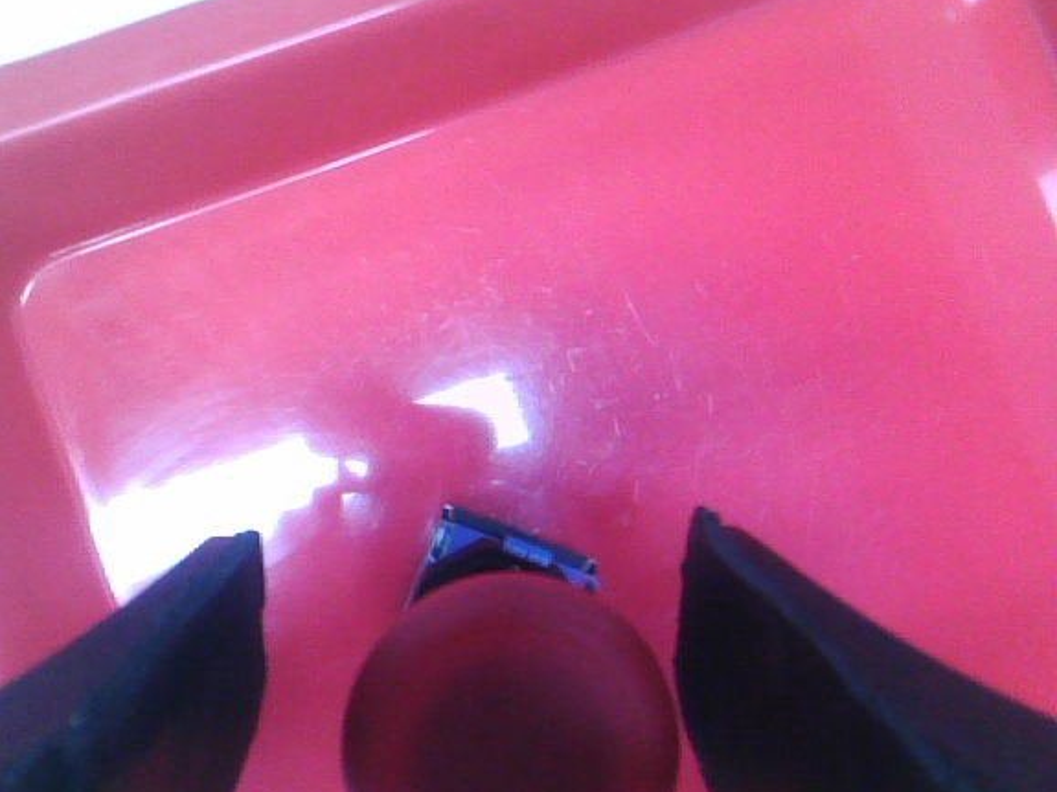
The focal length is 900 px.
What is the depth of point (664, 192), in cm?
18.6
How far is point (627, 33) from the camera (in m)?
0.183
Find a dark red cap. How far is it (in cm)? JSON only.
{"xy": [510, 719], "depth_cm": 10.0}
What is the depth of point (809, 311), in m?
0.185
